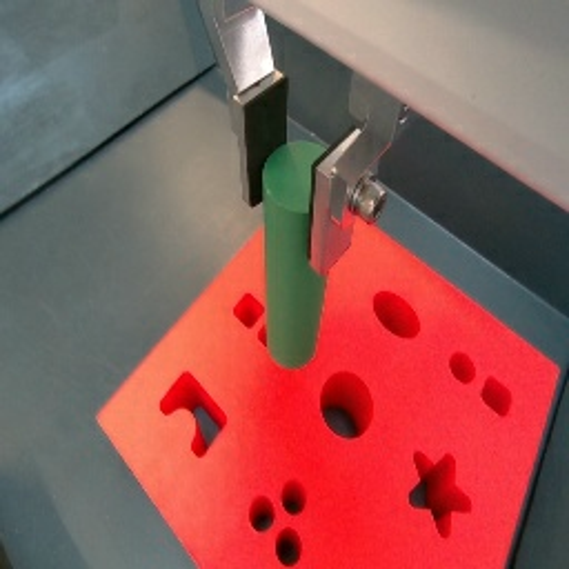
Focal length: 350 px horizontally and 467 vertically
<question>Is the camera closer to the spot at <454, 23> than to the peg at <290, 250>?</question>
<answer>yep</answer>
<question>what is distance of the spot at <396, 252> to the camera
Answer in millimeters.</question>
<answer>around 291 mm</answer>
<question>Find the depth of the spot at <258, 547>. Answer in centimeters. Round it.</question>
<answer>around 19 cm</answer>
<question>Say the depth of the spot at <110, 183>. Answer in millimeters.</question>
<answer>around 388 mm</answer>
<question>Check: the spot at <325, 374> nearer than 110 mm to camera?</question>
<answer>nope</answer>
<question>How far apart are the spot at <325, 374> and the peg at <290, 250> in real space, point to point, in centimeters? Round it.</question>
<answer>around 11 cm</answer>
